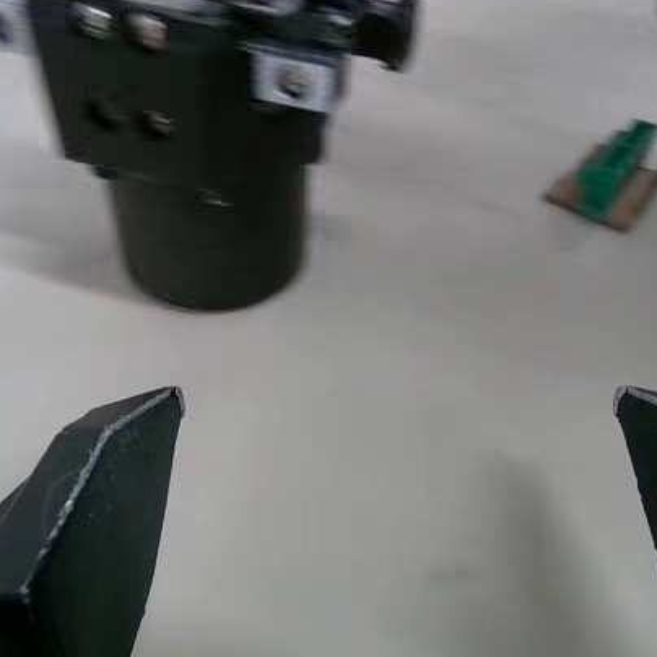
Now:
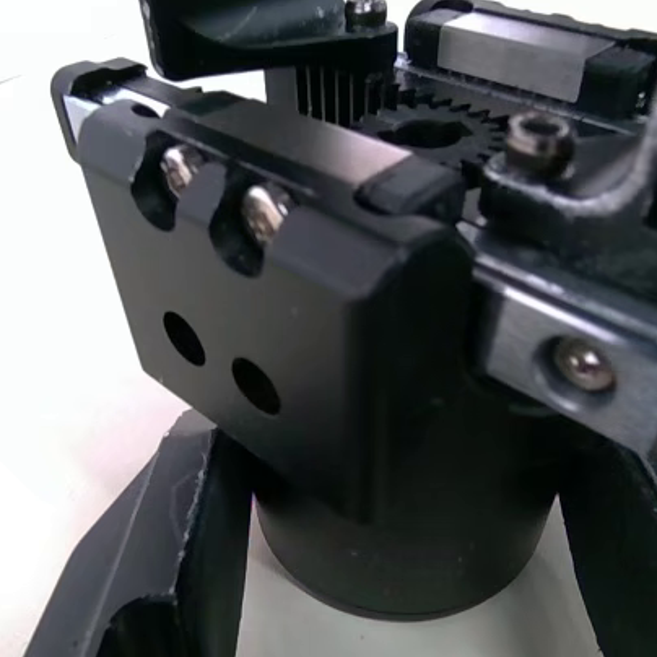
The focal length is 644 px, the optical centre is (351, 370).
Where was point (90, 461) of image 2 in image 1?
[30, 247]
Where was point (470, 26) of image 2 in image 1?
out of view
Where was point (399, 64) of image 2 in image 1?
out of view
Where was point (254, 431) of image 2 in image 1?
[134, 155]
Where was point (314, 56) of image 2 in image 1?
out of view
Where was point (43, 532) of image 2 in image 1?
[5, 284]
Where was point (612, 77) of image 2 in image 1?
out of view
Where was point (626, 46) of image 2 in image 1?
out of view
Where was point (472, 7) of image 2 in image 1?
out of view
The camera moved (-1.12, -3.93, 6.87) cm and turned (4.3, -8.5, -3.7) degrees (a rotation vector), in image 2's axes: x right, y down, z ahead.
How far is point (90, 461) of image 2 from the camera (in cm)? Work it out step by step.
In image 1: (30, 247)
Lens distortion: small
Without the rotation = (30, 247) rotated by (-4.3, 8.5, 3.7) degrees = (151, 286)
Shift in y = 286 - 461 = -175 px
Pixels from centre = 286 - 370 = -84 px
Depth = (focal length * move down - pixels from centre * move ahead) / shift = (644 * (-3.93) - (-84) * 6.87) / (-175) = (-2530.92 - (-577.08)) / (-175) = -1953.84 / (-175) = 11.2 cm
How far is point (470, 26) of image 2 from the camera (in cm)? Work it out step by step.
In image 1: out of view, so can't triangulate
Depth: about 7.2 cm
